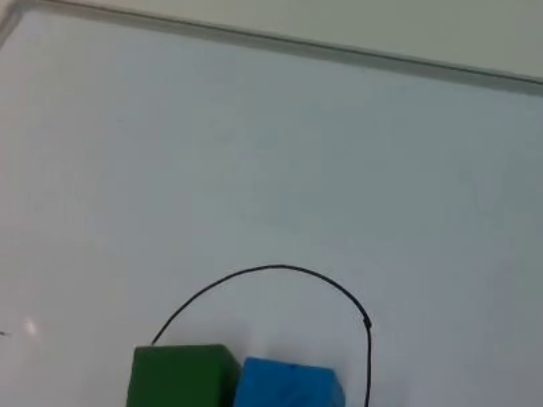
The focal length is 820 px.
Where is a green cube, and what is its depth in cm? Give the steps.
Location: (183, 386)
Edges: (128, 397), (233, 397)
Apparent size = 233 - 128 = 105 px
Actual size ≈ 5.5 cm
Distance from the camera = focal length × actual size / apparent size = 820 × 5.5 / 105 = 43.0 cm
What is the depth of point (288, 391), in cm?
42.7
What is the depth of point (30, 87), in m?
0.633
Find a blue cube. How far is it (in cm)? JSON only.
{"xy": [288, 406], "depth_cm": 42.3}
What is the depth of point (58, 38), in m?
0.658
